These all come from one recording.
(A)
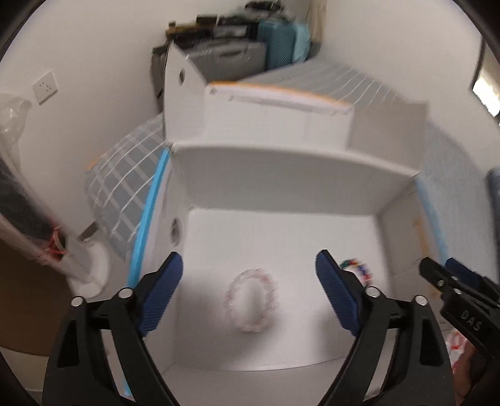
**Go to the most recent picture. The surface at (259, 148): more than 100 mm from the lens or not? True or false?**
true

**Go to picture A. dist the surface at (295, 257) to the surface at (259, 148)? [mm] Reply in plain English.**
About 153 mm apart.

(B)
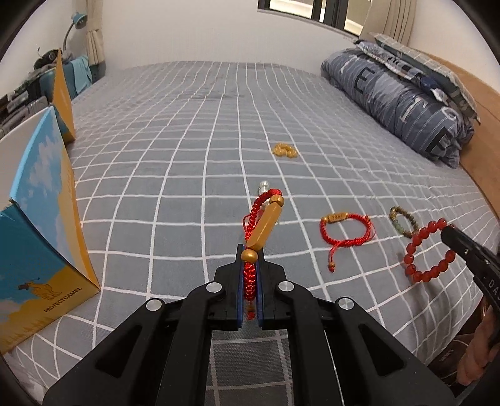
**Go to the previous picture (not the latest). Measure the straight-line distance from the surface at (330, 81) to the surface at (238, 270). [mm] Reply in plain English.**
Best guess: 895 mm.

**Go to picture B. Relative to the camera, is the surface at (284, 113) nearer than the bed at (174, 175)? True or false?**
false

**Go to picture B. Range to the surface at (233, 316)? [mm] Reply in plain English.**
Depth: 60 mm.

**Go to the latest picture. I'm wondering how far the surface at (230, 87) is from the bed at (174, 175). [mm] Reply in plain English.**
About 582 mm apart.

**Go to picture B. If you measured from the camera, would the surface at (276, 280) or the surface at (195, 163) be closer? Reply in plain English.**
The nearer one is the surface at (276, 280).

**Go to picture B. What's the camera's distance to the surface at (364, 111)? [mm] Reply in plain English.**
The camera is 729 mm from the surface at (364, 111).

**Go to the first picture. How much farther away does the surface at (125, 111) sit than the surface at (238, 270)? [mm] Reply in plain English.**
Roughly 370 mm.

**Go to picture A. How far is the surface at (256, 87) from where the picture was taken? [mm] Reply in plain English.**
Looks like 353 mm.

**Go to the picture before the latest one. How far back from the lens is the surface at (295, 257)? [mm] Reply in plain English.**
Its depth is about 251 mm.

